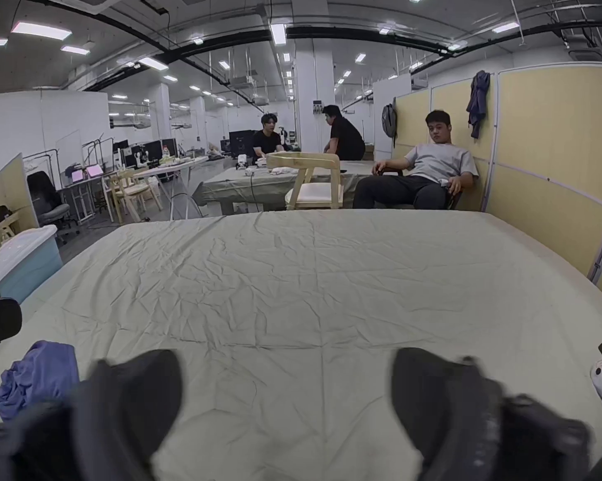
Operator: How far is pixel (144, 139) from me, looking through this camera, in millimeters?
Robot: approximately 6115 millimeters
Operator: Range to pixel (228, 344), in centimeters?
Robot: approximately 38.2 centimeters
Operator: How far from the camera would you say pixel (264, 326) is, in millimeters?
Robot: approximately 424 millimeters
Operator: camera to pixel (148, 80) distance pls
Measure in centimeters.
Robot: approximately 514.7 centimeters
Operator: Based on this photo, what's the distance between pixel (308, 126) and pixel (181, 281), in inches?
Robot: approximately 247.0 inches
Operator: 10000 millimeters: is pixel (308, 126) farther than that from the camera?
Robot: nope
